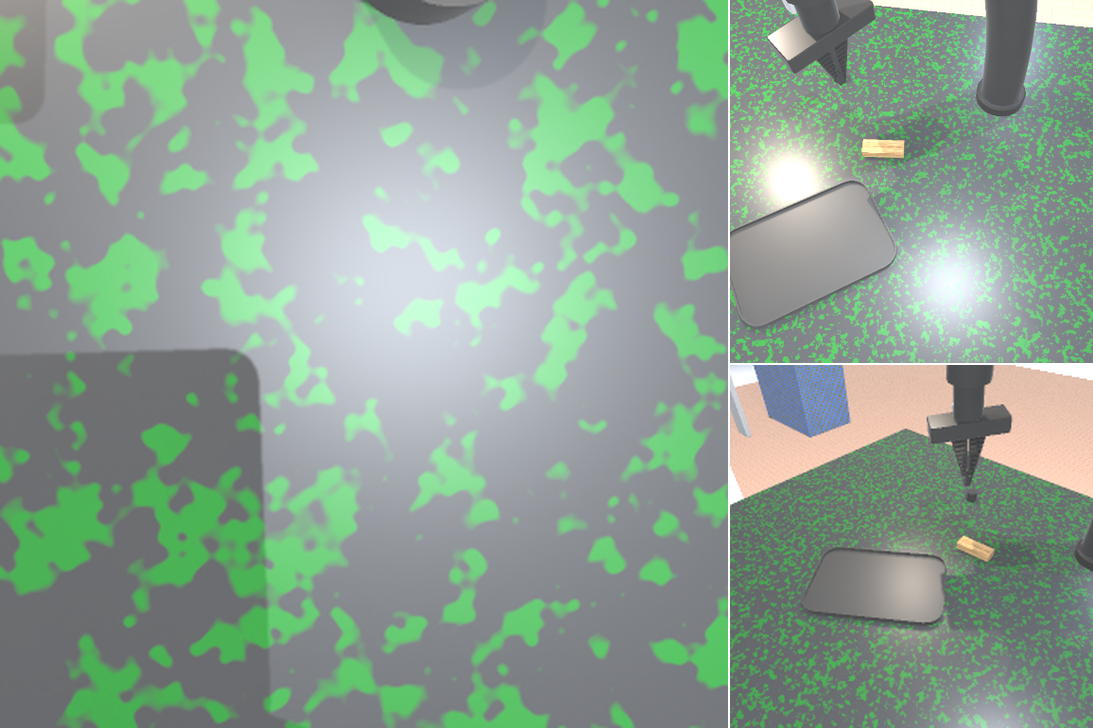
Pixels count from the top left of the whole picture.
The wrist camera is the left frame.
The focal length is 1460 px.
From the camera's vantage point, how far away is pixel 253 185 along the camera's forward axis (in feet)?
0.72

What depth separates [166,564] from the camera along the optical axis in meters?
0.23

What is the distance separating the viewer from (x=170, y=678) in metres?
0.23

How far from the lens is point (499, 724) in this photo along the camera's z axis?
0.24m

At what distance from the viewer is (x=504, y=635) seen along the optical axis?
23.4 centimetres

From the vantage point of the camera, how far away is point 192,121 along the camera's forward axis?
0.714ft

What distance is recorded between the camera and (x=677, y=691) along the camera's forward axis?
240 millimetres

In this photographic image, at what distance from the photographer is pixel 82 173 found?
0.710ft
